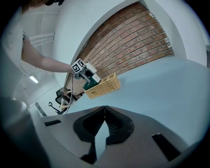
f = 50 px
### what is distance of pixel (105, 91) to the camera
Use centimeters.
Approximately 36.5 cm.

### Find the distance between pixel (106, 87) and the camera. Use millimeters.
Approximately 350 mm.

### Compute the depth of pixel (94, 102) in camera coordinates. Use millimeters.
The camera is 357 mm from pixel (94, 102).

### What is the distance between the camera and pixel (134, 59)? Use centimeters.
47.7 cm or so.

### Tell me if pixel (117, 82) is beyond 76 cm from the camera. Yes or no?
no

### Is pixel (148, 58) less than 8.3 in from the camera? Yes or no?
no

